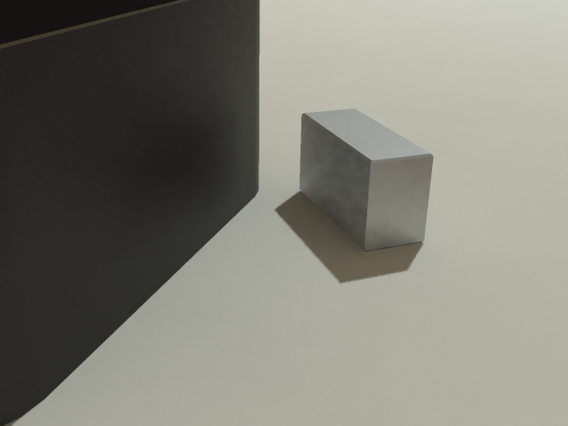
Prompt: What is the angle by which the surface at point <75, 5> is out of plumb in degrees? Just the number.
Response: 0

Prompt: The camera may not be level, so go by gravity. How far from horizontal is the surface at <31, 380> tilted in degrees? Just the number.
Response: 90

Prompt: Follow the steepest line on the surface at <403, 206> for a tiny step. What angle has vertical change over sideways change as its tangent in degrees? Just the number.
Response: 90

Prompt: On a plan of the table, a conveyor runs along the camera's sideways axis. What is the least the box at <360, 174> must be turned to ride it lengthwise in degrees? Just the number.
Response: 69

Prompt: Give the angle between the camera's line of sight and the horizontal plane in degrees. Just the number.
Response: 24

